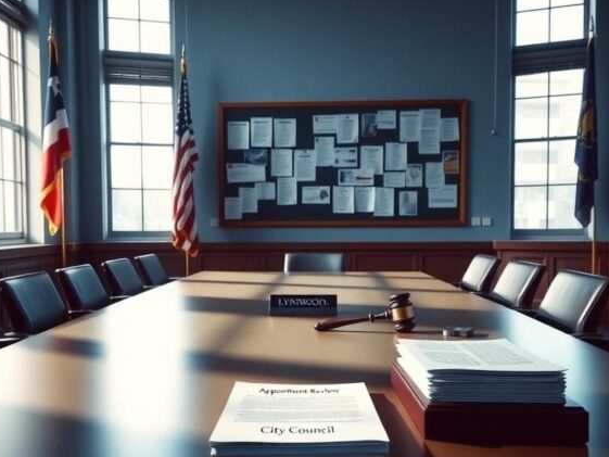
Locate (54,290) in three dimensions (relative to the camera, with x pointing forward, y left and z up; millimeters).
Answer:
(2239, 1036, -257)

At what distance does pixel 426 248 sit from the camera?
17.9ft

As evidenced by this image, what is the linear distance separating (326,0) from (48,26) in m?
2.68

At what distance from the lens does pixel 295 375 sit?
3.75 ft

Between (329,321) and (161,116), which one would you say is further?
(161,116)

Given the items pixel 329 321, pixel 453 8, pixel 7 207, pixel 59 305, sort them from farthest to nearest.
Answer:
pixel 453 8
pixel 7 207
pixel 59 305
pixel 329 321

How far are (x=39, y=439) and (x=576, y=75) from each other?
583 cm

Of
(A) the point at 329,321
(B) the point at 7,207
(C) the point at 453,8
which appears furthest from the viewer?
(C) the point at 453,8

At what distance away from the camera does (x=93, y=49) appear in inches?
215

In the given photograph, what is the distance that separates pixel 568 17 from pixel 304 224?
10.8 ft

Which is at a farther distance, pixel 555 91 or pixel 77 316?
pixel 555 91

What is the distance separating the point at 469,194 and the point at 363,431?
4.98 meters

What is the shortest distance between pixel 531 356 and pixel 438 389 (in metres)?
0.20

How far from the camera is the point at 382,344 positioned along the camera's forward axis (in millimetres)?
1444

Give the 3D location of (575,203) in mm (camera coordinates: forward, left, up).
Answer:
(5039, -2493, 227)

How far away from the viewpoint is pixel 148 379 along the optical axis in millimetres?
1124

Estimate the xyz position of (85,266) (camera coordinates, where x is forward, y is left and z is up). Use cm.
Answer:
(275, 111, -19)

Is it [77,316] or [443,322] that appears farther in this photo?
[77,316]

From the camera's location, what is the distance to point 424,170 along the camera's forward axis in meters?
5.50

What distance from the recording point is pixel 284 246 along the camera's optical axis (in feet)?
18.2

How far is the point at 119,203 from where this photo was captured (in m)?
5.61

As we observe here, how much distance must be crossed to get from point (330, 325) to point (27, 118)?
4.32m

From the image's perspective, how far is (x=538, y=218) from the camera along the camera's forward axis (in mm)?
5492
